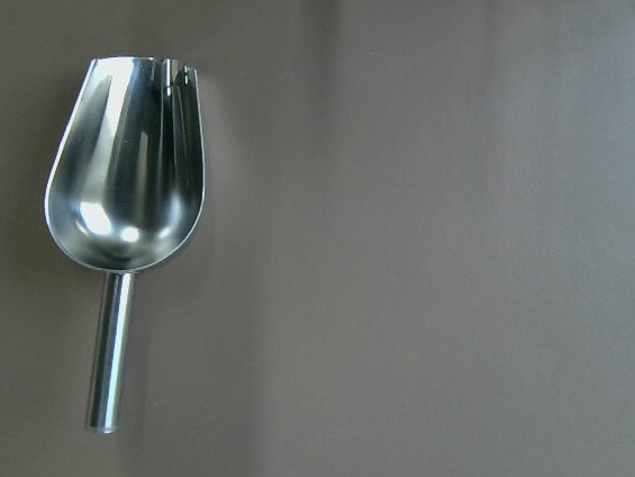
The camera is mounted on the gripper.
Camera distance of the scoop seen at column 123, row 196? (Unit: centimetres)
Depth: 33.5 cm.
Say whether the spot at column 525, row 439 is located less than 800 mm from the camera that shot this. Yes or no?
yes
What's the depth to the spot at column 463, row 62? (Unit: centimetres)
35.0 cm from the camera.
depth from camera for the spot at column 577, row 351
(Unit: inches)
I'd estimate 13.9 in.
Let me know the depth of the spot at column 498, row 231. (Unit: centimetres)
Its depth is about 35.2 cm.
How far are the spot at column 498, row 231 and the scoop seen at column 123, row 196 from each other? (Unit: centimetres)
Roughly 24.9 cm in a straight line.
